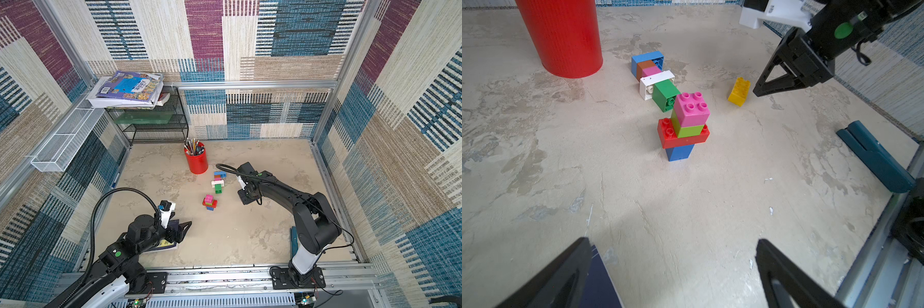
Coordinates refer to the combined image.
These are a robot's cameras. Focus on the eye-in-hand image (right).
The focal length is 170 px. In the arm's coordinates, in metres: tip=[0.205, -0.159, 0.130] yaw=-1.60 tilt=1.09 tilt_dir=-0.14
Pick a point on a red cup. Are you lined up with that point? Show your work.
Red cup: pixel (561, 34)
Where the gripper would land, going straight down: (656, 263)
Gap right in the picture: about -0.164 m
Gap up in the picture: about 0.265 m
Picture right, in the arm's axes = (cos(yaw), sin(yaw)) = (cos(-1.60), sin(-1.60)) = (-0.029, -1.000)
Picture up, in the arm's axes = (-sin(yaw), cos(yaw)) = (1.000, -0.029)
Move = gap right * picture right + gap up * picture up = -0.164 * (-0.029, -1.000) + 0.265 * (1.000, -0.029) = (0.270, 0.156) m
Target = tip + move = (0.205, -0.159) + (0.270, 0.156) = (0.475, -0.003) m
Length of the move = sqrt(0.270^2 + 0.156^2) = 0.312 m
Lined up (within 0.02 m)? 0.312 >= 0.02, so no
